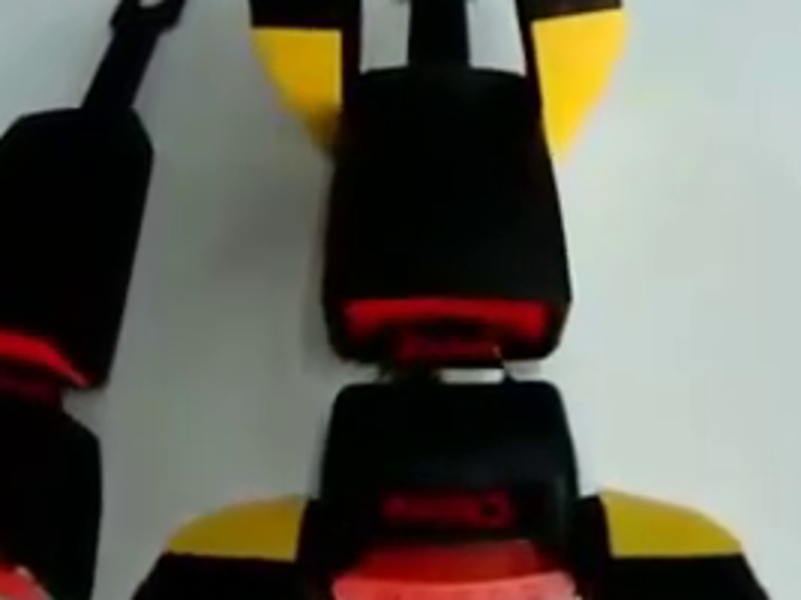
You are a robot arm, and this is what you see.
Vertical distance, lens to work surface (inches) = 6
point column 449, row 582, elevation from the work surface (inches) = 1
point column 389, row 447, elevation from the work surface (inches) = 1
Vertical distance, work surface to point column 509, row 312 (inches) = 1
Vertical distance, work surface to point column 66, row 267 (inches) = 1
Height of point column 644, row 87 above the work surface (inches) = 0
